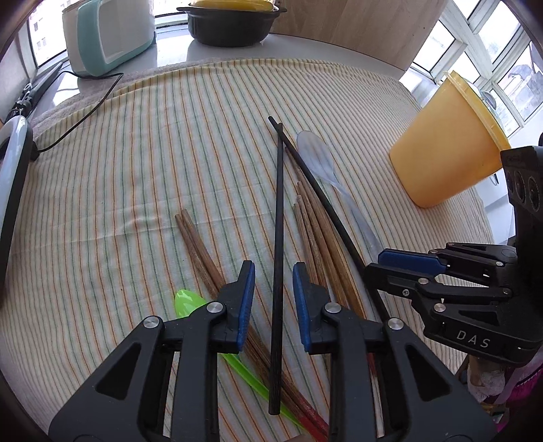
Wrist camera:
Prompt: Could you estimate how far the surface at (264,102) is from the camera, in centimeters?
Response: 20.9 centimeters.

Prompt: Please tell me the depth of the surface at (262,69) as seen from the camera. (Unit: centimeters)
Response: 23.8 centimeters.

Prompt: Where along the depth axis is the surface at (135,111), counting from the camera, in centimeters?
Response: 16.6 centimeters.

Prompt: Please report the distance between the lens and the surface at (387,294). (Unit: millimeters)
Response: 156 millimeters.

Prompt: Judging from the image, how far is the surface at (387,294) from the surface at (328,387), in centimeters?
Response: 9.5 centimeters.

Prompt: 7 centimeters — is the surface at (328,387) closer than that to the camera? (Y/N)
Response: N.

